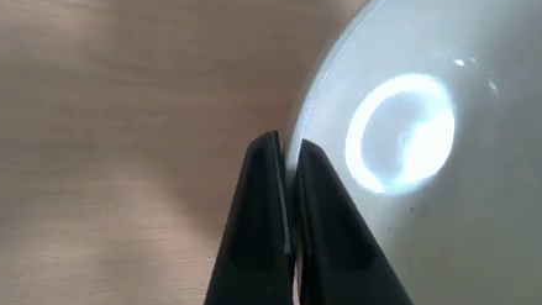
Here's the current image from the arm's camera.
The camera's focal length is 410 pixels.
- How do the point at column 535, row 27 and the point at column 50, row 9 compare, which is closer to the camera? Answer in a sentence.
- The point at column 535, row 27 sits closer.
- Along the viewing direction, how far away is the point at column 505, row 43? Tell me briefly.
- About 14.9 centimeters.
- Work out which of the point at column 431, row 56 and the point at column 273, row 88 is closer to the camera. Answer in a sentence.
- The point at column 431, row 56 is closer.
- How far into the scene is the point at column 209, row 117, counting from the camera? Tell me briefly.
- 18.9 centimeters or so.
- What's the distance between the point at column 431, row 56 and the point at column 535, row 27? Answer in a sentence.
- It's about 3.5 centimeters.
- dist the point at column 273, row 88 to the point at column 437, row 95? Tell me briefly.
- Looks like 8.2 centimeters.
